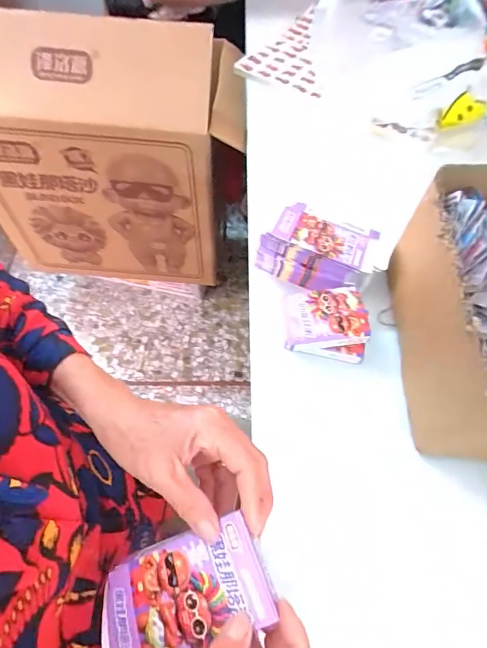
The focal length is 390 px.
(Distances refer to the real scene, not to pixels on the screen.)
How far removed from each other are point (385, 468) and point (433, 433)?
89 mm

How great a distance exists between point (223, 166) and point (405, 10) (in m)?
0.448

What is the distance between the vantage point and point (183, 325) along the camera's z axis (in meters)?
1.207

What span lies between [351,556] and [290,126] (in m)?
0.737

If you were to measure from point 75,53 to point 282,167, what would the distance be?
0.438 meters

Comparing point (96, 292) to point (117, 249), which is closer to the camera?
point (117, 249)

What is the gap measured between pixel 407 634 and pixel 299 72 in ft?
2.755

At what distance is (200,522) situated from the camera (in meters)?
0.255

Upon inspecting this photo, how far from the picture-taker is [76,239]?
971mm

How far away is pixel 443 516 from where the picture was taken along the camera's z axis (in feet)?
1.318

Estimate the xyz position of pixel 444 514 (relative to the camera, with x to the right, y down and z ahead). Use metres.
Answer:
(0.205, 0.195, 0.402)

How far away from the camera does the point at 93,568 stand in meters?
0.302

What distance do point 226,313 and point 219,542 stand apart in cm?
99.2

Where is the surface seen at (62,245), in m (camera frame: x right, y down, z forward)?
(-0.455, -0.198, 0.994)

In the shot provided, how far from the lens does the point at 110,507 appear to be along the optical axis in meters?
0.359

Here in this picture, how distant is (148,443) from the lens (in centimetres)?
25.9

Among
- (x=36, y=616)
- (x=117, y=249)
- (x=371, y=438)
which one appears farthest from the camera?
(x=117, y=249)

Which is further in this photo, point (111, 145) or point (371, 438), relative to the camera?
point (111, 145)

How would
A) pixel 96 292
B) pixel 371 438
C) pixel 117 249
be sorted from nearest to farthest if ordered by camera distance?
pixel 371 438
pixel 117 249
pixel 96 292

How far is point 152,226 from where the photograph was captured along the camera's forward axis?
0.922m

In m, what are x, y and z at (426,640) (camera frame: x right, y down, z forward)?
(0.165, 0.285, 0.354)

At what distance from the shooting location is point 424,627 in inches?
14.20

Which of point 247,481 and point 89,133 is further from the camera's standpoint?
point 89,133
